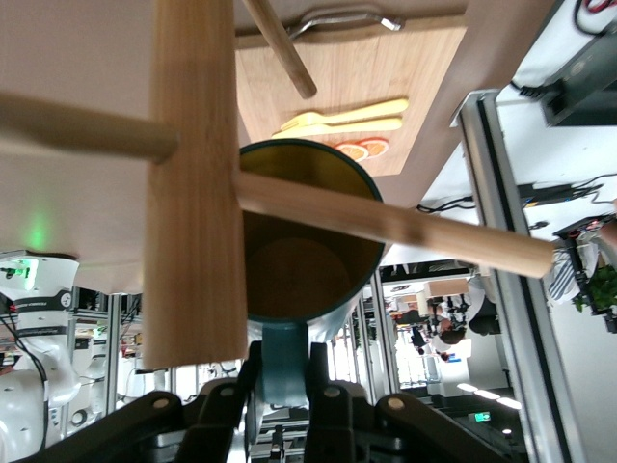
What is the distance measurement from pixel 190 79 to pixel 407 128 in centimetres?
46.9

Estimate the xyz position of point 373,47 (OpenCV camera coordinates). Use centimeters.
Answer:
(6.1, -18.6, 36.7)

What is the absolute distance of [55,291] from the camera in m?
0.986

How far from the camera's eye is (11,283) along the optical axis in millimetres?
966

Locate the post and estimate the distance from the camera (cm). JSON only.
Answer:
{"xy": [193, 183], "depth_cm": 9.1}

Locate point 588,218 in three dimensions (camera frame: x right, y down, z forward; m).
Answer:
(0.900, -0.056, 1.204)

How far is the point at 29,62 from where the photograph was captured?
36.2 cm

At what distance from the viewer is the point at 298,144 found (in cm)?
15.8

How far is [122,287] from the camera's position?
5.008 feet

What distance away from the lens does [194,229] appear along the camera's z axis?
0.088 metres

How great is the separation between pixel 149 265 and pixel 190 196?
19 millimetres

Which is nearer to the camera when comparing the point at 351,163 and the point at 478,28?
the point at 351,163

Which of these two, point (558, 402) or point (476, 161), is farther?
point (476, 161)

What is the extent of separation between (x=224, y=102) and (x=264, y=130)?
16.02 inches

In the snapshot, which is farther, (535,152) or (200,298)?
(535,152)

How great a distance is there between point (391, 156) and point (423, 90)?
168mm

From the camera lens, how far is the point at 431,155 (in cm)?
64.3

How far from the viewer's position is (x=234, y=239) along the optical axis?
9.3cm
